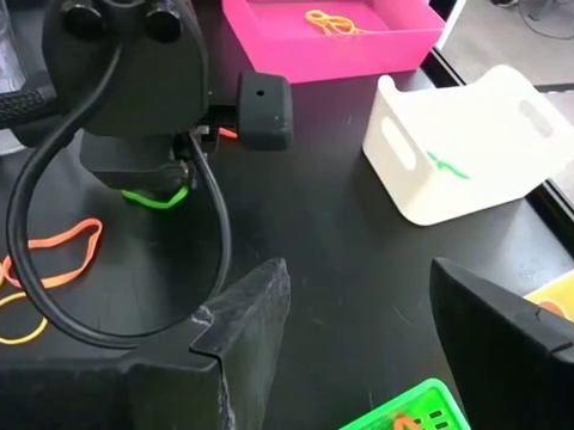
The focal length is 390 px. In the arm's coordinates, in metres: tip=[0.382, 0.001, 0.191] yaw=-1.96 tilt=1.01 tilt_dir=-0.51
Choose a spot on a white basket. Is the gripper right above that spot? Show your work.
White basket: pixel (487, 126)
Spot straight below the gripper: (290, 408)
Gap right in the picture ≈ 0.216 m
Gap up in the picture ≈ 0.312 m
Picture right, in the arm's axes = (cos(yaw), sin(yaw)) = (cos(-1.96), sin(-1.96)) = (-0.379, -0.925)
Picture up, in the arm's axes = (-sin(yaw), cos(yaw)) = (0.925, -0.379)
Move = gap right × picture right + gap up × picture up = 0.216 × (-0.379, -0.925) + 0.312 × (0.925, -0.379) = (0.207, -0.318) m
New position = tip + move = (0.382, 0.001) + (0.207, -0.318) = (0.589, -0.317) m
Distance to move = √(0.207² + (-0.318)²) = 0.379 m
Lined up (within 0.02 m)? 0.379 ≥ 0.02, so no
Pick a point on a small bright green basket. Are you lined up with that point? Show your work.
Small bright green basket: pixel (425, 404)
Spot straight below the gripper: (290, 408)
Gap right in the picture ≈ 0.081 m
Gap up in the picture ≈ -0.002 m
Picture right, in the arm's axes = (cos(yaw), sin(yaw)) = (cos(-1.96), sin(-1.96)) = (-0.379, -0.925)
Picture up, in the arm's axes = (-sin(yaw), cos(yaw)) = (0.925, -0.379)
Move = gap right × picture right + gap up × picture up = 0.081 × (-0.379, -0.925) + (-0.002) × (0.925, -0.379) = (-0.033, -0.074) m
New position = tip + move = (0.382, 0.001) + (-0.033, -0.074) = (0.349, -0.073) m
Distance to move = √((-0.033)² + (-0.074)²) = 0.081 m
Lined up (within 0.02 m)? 0.081 ≥ 0.02, so no
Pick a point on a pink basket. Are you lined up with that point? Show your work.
Pink basket: pixel (289, 49)
Spot straight below the gripper: (290, 408)
Gap right in the picture ≈ -0.028 m
Gap up in the picture ≈ 0.338 m
Picture right, in the arm's axes = (cos(yaw), sin(yaw)) = (cos(-1.96), sin(-1.96)) = (-0.379, -0.925)
Picture up, in the arm's axes = (-sin(yaw), cos(yaw)) = (0.925, -0.379)
Move = gap right × picture right + gap up × picture up = -0.028 × (-0.379, -0.925) + 0.338 × (0.925, -0.379) = (0.323, -0.102) m
New position = tip + move = (0.382, 0.001) + (0.323, -0.102) = (0.705, -0.101) m
Distance to move = √(0.323² + (-0.102)²) = 0.339 m
Lined up (within 0.02 m)? 0.339 ≥ 0.02, so no
